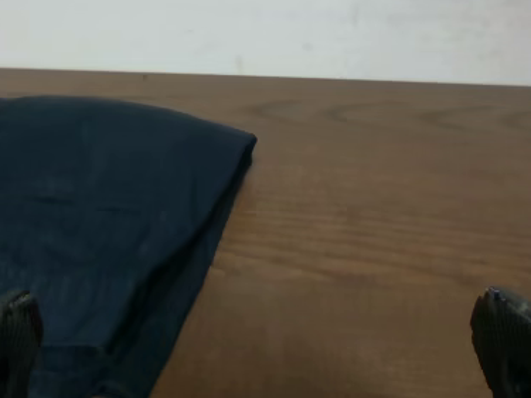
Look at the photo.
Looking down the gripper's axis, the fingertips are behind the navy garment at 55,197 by 19.8 cm.
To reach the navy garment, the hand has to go left.
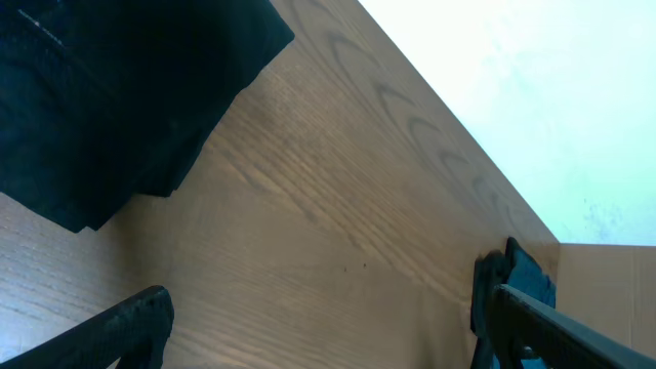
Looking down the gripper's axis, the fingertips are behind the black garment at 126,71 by 18.1 cm.
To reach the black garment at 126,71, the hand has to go left.
